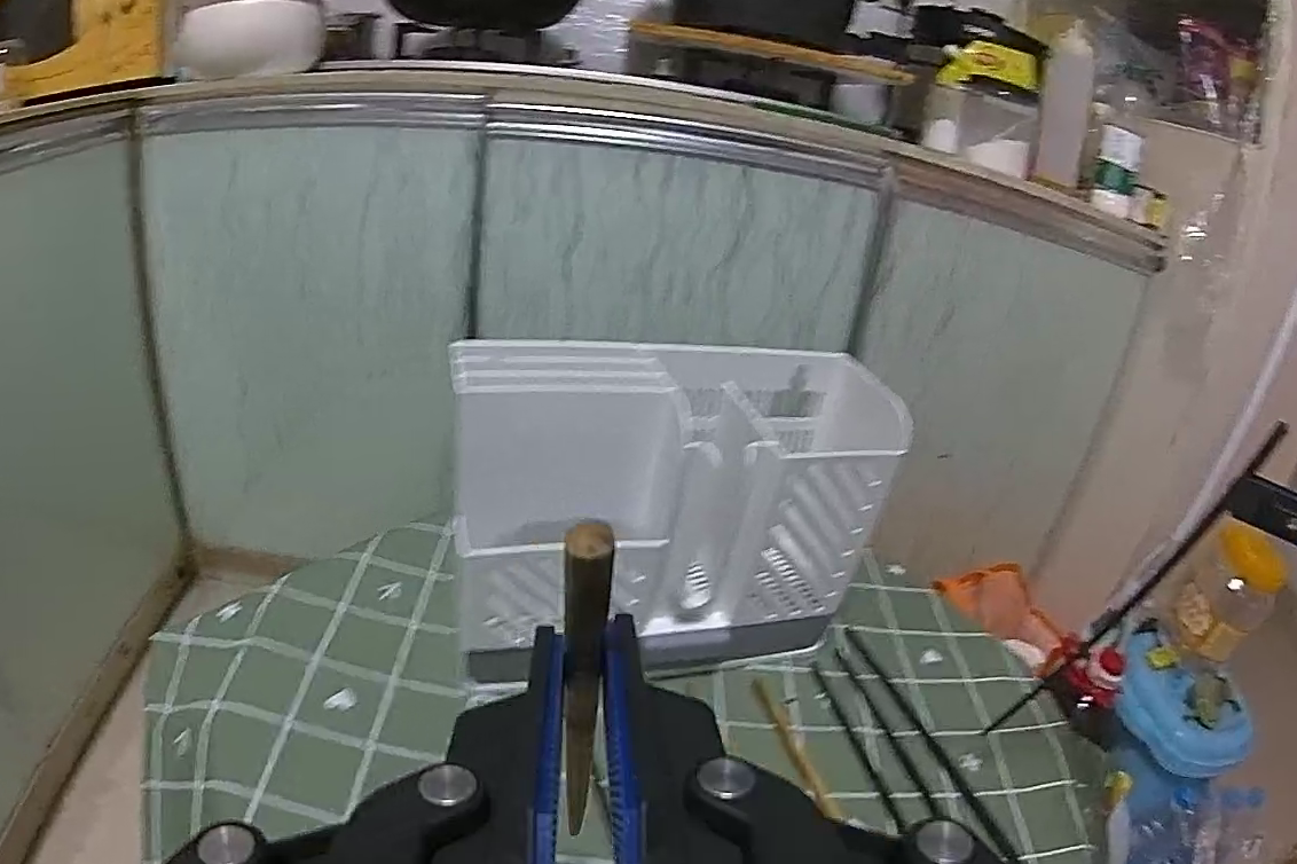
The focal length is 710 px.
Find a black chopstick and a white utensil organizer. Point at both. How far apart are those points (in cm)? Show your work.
Black chopstick: pixel (973, 799), depth ≈ 34.4 cm
White utensil organizer: pixel (737, 473), depth ≈ 34.6 cm
Gap across the image ≈ 25.2 cm
Depth gap = 34.6 − 34.4 = 0.2 cm
Distance = √(gap across the image² + depth gap²) = √(25.2² + 0.2²) = 25.2 cm
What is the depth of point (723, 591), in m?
0.397
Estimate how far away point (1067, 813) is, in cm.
33.0
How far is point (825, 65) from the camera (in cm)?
79.0
